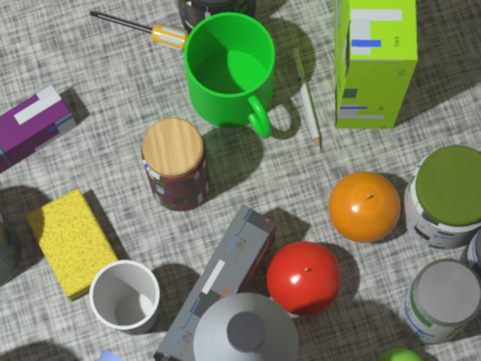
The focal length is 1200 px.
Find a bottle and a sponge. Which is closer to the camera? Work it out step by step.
Bottle: at (246, 331), depth ≈ 92.2 cm
Sponge: at (71, 242), depth ≈ 122.6 cm
Comparison: 92.2 < 122.6
Closer to the camera: bottle
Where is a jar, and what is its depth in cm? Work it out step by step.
Pixel: (176, 164)
Edge pixels: (145, 168), (206, 160)
Span in pixels = √((206 - 145)² + (168 - 160)²) = 62 px
Actual span ≈ 6.0 cm
Distance = focal length · actual span / span in pixels = 1200 · 6.0 / 62 = 116.1 cm
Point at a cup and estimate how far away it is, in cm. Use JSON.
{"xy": [125, 297], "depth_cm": 124.1}
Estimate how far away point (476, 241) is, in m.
1.146
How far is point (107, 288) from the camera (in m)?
1.184
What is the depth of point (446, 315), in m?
1.115
